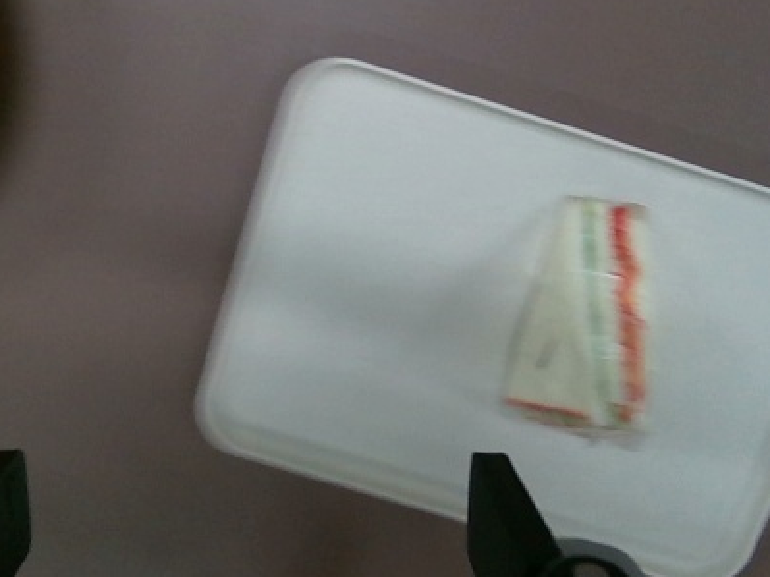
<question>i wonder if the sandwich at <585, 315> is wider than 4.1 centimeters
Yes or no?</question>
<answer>Yes.</answer>
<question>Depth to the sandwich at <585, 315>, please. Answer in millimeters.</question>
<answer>460 millimeters.</answer>
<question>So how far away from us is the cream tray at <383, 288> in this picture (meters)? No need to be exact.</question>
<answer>0.48 meters.</answer>
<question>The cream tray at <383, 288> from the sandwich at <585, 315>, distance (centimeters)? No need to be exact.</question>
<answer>13 centimeters.</answer>
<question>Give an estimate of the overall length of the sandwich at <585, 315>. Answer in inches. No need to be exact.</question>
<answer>6 inches.</answer>
